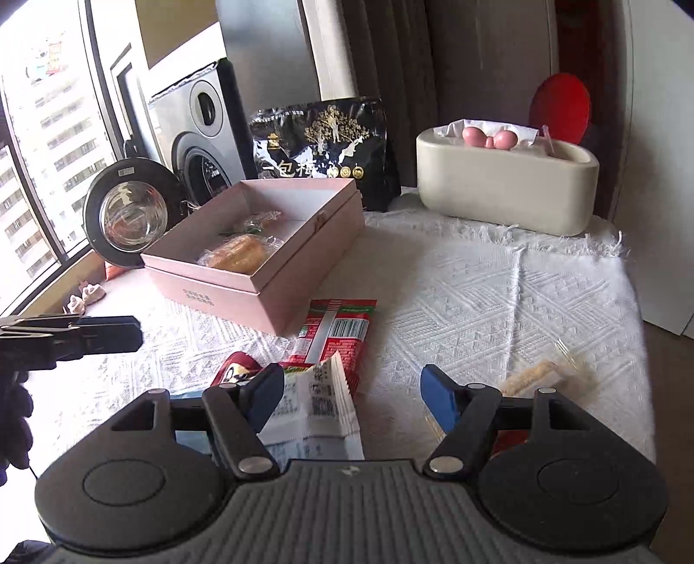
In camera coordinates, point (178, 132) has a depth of 0.931 m.
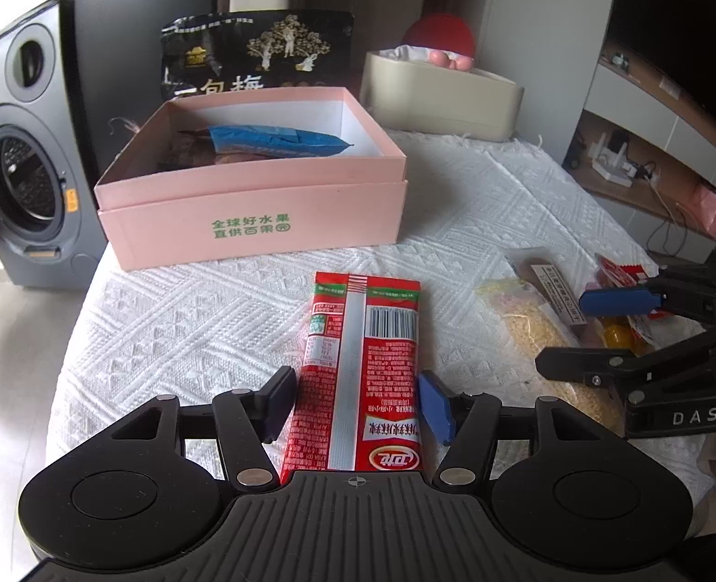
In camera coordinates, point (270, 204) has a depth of 0.197 m.
